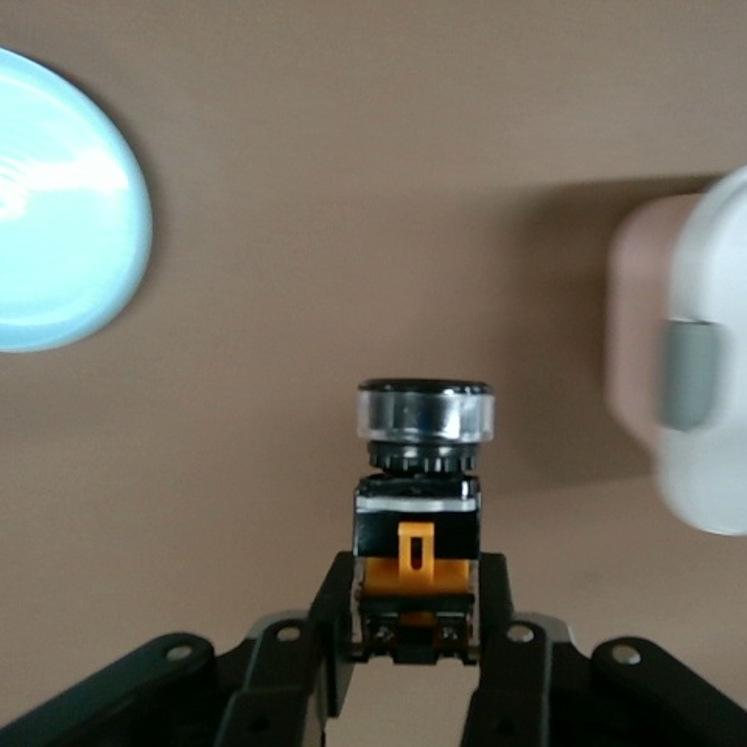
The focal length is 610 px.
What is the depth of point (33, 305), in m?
0.403
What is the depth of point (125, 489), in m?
0.458
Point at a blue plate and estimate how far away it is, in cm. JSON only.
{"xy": [52, 203], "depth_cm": 38.8}
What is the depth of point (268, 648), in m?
0.113
